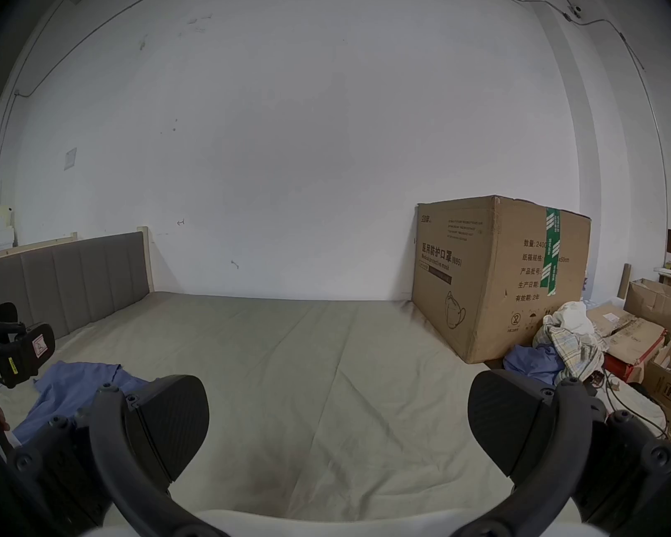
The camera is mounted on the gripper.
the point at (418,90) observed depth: 0.979 meters
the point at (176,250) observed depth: 1.145 meters
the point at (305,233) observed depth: 1.146 meters
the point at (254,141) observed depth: 1.040 meters
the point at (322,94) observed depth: 0.992 meters
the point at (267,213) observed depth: 1.121 meters
